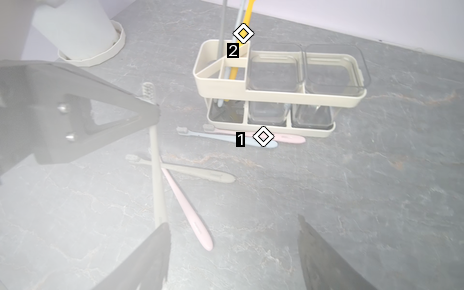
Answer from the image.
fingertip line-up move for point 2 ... 1.1 centimetres right, then 11.1 centimetres up.
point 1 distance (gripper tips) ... 21.3 centimetres.
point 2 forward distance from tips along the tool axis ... 18.8 centimetres.
